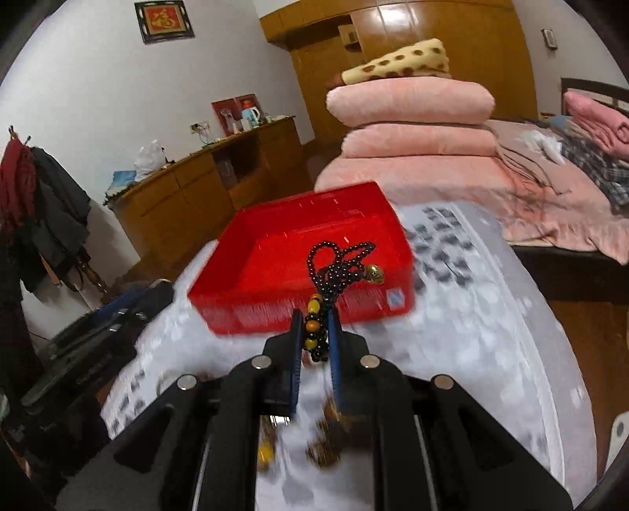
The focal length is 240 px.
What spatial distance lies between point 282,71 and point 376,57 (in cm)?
149.0

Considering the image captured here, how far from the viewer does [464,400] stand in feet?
0.180

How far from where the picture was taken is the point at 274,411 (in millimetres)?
66

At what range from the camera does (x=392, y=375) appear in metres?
0.070

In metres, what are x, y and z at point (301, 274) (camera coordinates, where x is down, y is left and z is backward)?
(0.022, 0.019, -0.340)

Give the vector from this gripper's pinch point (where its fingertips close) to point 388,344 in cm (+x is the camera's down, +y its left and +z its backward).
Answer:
(4.7, -6.9, -8.5)

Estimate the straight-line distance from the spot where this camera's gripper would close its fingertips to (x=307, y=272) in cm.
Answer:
21.0

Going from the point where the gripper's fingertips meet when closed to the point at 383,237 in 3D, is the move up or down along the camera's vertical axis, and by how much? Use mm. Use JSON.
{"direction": "up", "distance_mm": 68}

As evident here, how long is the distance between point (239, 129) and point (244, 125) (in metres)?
0.062

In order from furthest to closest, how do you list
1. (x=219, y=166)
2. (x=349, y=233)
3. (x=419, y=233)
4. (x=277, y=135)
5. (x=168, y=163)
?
(x=277, y=135), (x=219, y=166), (x=168, y=163), (x=349, y=233), (x=419, y=233)

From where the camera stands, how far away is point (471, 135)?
2.155 feet

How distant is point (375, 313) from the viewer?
9.13 inches

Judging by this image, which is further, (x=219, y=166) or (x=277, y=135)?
(x=277, y=135)

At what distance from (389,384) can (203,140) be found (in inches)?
100.47

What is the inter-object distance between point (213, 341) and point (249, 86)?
3.208m

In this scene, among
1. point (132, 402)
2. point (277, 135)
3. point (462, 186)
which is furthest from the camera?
point (277, 135)

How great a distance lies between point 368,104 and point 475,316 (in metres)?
0.825

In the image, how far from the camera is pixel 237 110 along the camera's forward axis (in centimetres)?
232.1

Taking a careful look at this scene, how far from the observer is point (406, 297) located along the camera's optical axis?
0.219 m

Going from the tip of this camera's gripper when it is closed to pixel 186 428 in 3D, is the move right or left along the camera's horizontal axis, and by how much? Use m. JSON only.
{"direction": "left", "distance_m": 0.037}

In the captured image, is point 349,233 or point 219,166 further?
point 219,166

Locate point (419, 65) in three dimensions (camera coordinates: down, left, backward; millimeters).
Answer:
(-715, -387, -621)

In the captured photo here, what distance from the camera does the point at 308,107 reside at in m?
3.506

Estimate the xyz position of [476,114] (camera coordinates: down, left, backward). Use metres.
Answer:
(-0.508, -0.568, -0.597)

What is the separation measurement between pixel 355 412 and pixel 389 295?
0.163 m

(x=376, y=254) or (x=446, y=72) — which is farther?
(x=446, y=72)

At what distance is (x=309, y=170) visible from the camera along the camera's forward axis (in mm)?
2562
